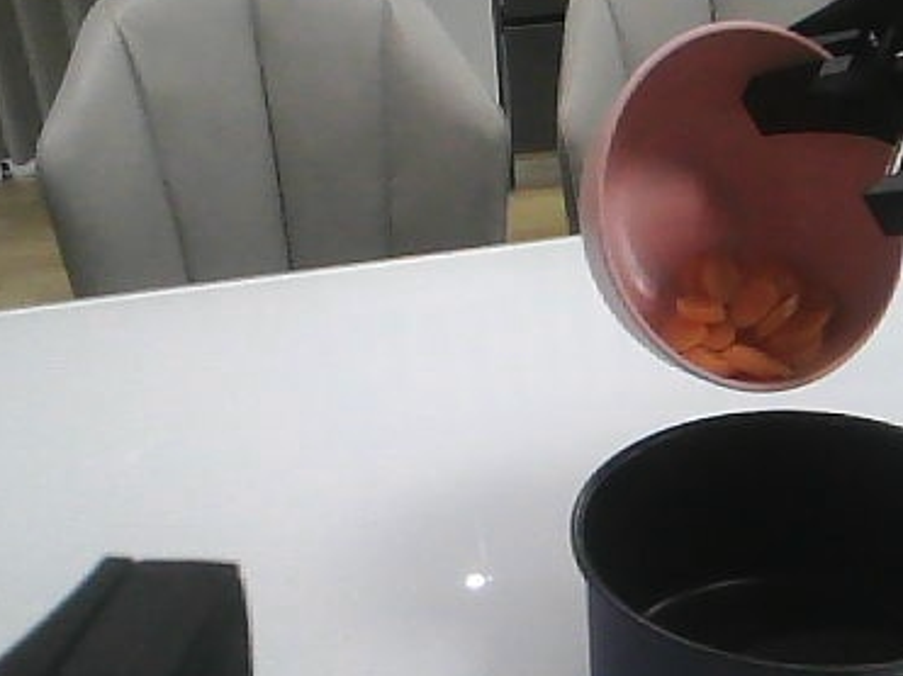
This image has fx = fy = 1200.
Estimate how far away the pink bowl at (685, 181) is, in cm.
43.4
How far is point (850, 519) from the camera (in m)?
0.513
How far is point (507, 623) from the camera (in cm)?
53.3
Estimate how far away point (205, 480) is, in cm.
65.4
